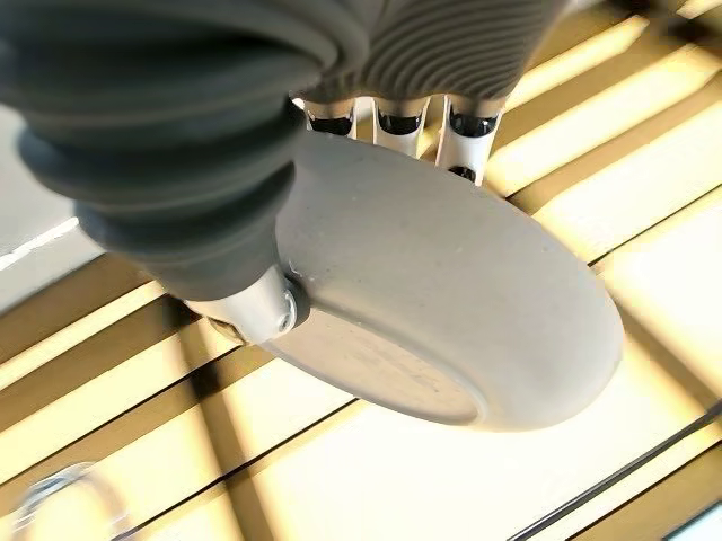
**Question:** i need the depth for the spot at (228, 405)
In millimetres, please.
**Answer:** 604 mm

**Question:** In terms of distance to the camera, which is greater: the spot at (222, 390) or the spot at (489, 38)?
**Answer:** the spot at (222, 390)

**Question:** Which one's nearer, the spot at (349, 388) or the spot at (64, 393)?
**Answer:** the spot at (349, 388)

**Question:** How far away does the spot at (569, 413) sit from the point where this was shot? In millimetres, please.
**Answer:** 124 mm

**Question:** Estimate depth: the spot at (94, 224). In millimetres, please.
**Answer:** 69 mm

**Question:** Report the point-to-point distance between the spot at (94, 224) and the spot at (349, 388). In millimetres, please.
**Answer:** 246 mm

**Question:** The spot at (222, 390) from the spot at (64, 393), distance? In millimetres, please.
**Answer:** 334 mm

